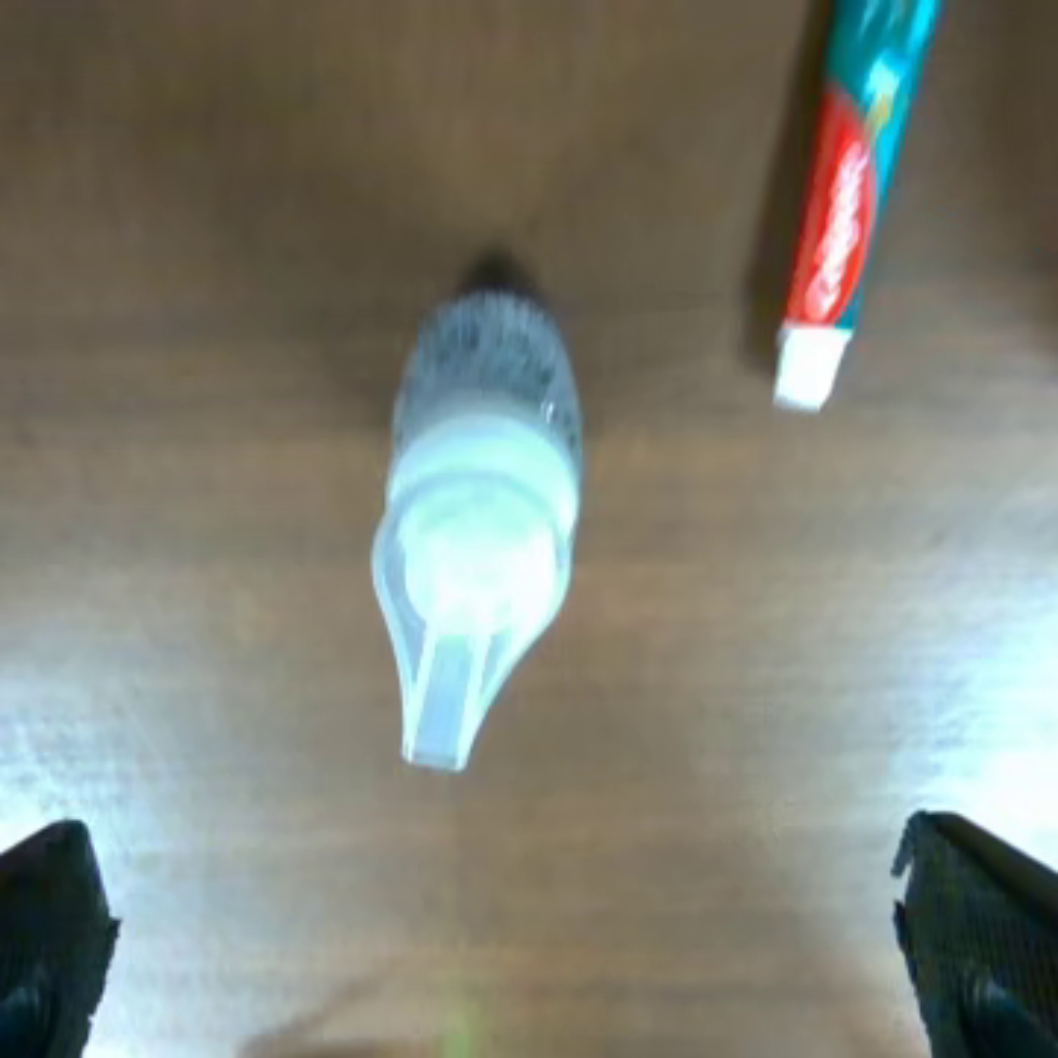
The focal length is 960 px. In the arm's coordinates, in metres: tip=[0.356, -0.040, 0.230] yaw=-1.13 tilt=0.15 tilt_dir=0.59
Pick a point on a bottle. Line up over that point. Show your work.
Bottle: at (474, 539)
Where the gripper would land: (520, 573)
Offset right in the picture ≈ -0.009 m
Offset up in the picture ≈ 0.007 m
Picture right, in the arm's axes = (cos(yaw), sin(yaw)) = (cos(-1.13), sin(-1.13)) = (0.427, -0.904)
Picture up, in the arm's axes = (-sin(yaw), cos(yaw)) = (0.904, 0.427)
Move = offset right × picture right + offset up × picture up = -0.009 × (0.427, -0.904) + 0.007 × (0.904, 0.427) = (0.002, 0.011) m
Goal = tip + move = (0.356, -0.040) + (0.002, 0.011) = (0.358, -0.029) m
Distance to move = √(0.002² + 0.011²) = 0.011 m
Lined up before moving (within 0.02 m)? 0.011 < 0.02, so yes
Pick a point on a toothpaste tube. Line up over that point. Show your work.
Toothpaste tube: at (821, 324)
Where the gripper would land: (520, 573)
Offset right in the picture ≈ 0.090 m
Offset up in the picture ≈ 0.034 m
Picture right, in the arm's axes = (cos(yaw), sin(yaw)) = (cos(-1.13), sin(-1.13)) = (0.427, -0.904)
Picture up, in the arm's axes = (-sin(yaw), cos(yaw)) = (0.904, 0.427)
Move = offset right × picture right + offset up × picture up = 0.090 × (0.427, -0.904) + 0.034 × (0.904, 0.427) = (0.069, -0.067) m
Goal = tip + move = (0.356, -0.040) + (0.069, -0.067) = (0.425, -0.107) m
Distance to move = √(0.069² + (-0.067)²) = 0.096 m
Lined up before moving (within 0.02 m)? 0.096 ≥ 0.02, so no
